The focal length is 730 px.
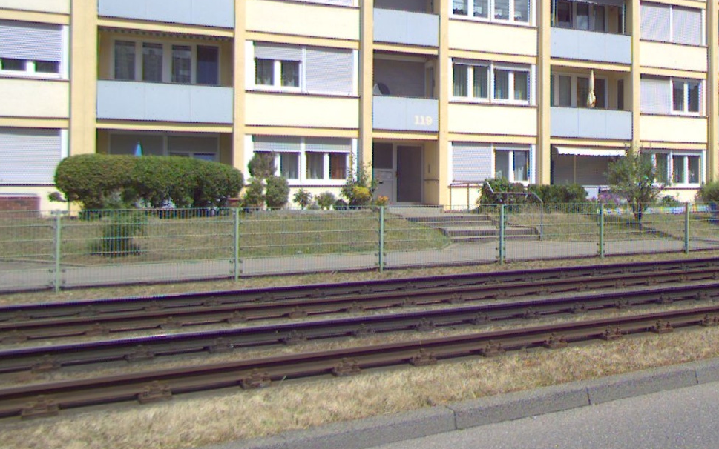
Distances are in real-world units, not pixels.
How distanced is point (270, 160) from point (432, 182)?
506cm

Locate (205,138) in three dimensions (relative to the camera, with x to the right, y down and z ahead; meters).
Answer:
(-4.41, -2.47, 22.31)

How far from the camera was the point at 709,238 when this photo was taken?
1636 centimetres

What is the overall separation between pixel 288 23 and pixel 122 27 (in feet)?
14.8

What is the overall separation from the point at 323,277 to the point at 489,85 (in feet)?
47.5

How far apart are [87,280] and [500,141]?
1554 centimetres

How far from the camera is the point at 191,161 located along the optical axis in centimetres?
1905

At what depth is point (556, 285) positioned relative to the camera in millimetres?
11052

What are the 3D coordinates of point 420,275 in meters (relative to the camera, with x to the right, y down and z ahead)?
(1.00, 0.78, 11.91)

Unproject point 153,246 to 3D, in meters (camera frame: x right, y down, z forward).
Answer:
(-3.85, 0.37, 14.88)

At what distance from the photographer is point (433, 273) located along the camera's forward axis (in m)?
11.9

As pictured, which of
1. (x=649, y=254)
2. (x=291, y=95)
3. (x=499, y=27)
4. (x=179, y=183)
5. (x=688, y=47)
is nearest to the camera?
(x=649, y=254)

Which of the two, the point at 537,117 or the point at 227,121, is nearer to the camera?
the point at 227,121

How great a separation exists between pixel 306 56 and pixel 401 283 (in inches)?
479

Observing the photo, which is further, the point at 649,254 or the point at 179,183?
the point at 179,183

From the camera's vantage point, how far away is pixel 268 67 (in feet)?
72.3

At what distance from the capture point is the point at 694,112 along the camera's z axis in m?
26.1

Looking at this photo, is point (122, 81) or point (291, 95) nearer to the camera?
point (122, 81)

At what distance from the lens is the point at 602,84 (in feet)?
85.4

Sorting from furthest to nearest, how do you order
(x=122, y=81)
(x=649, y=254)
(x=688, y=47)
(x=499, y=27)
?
(x=688, y=47) → (x=499, y=27) → (x=122, y=81) → (x=649, y=254)

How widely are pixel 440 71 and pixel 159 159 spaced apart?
29.5 feet

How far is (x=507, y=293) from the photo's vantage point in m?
10.5

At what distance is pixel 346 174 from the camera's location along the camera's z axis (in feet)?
69.0
